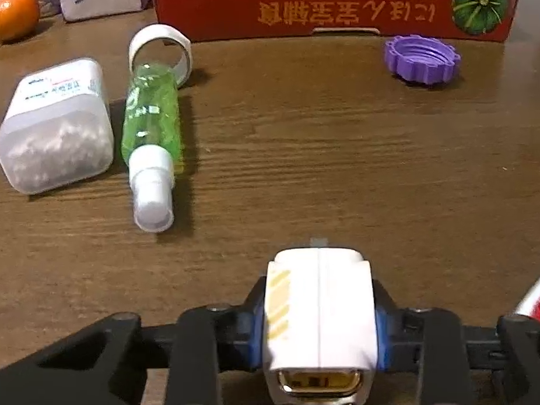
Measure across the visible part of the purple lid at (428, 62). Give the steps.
True size ≈ 5.7 cm
Edges: (383, 54), (459, 68)
Size in the image = sqrt((459 - 383)^2 + (68 - 54)^2) = 77 px
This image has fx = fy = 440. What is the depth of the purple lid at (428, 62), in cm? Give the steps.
Distance from the camera = focal length * true size / size in the image = 440 * 5.7 / 77 = 32.6 cm
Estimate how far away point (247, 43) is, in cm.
36.2
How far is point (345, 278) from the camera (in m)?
0.125
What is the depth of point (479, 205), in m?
0.221
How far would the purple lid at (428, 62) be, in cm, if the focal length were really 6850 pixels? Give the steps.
Distance from the camera = focal length * true size / size in the image = 6850 * 5.7 / 77 = 507.1 cm
